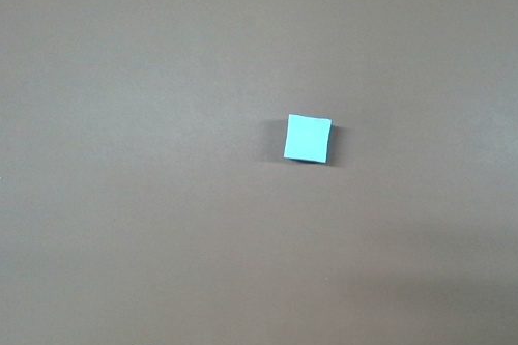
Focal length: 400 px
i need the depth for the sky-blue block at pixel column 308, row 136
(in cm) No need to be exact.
Depth: 55 cm.
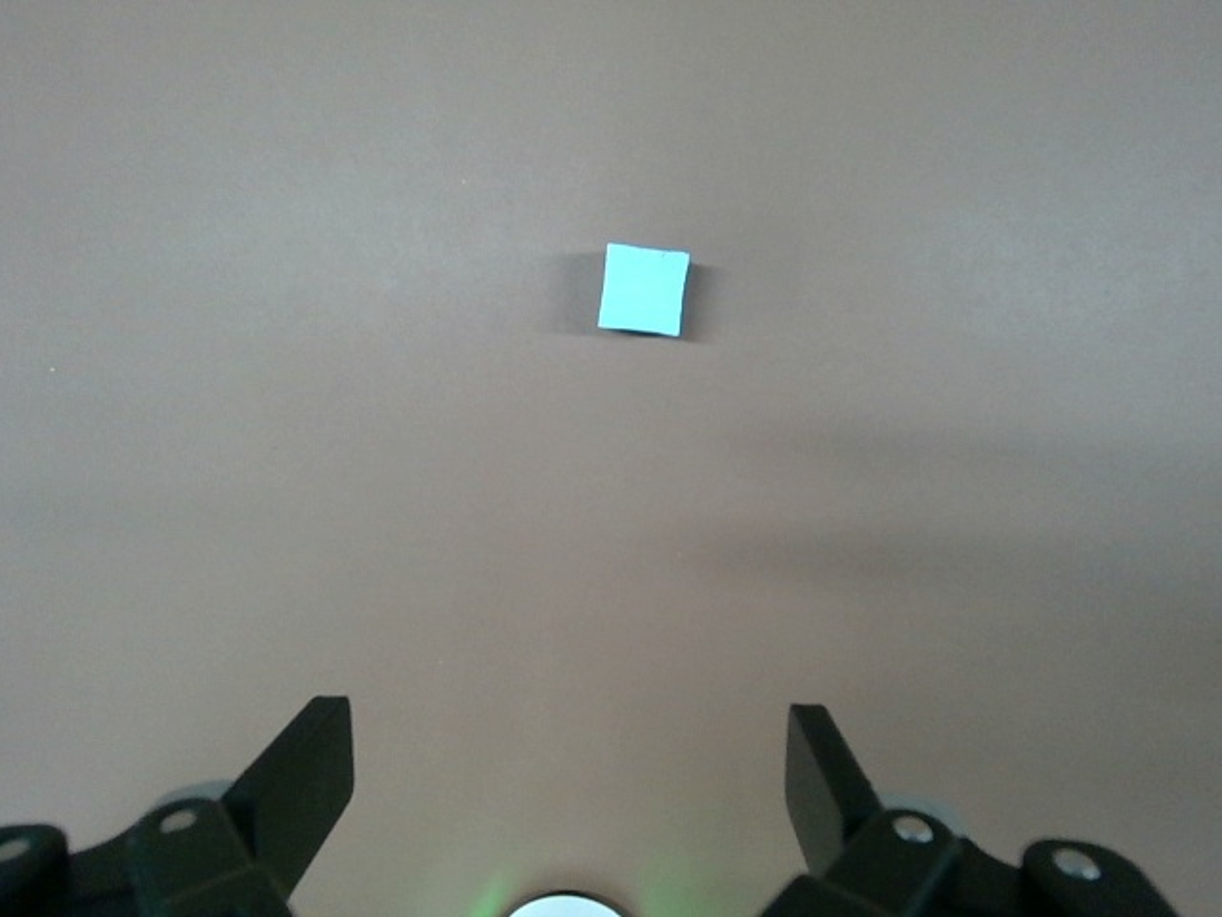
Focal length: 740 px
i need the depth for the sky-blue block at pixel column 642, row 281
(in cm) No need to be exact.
Depth: 53 cm.
